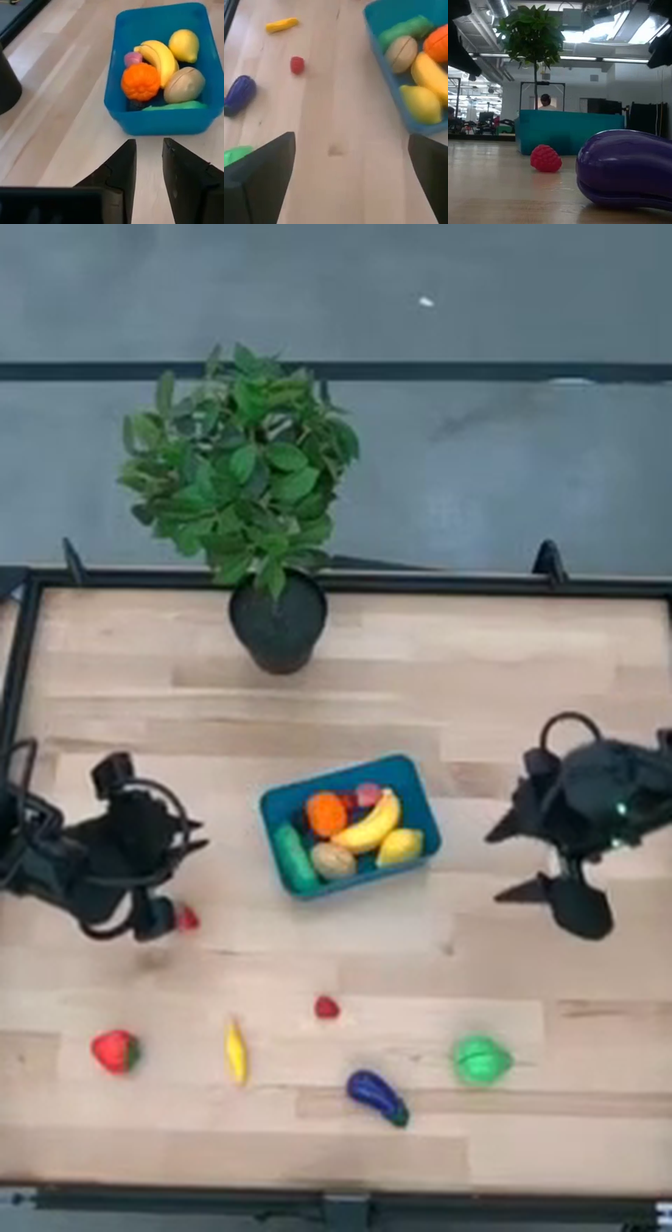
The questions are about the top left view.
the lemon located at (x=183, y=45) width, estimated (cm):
4
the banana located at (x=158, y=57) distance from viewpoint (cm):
28
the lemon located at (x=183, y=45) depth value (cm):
28
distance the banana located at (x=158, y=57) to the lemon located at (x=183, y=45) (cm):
4
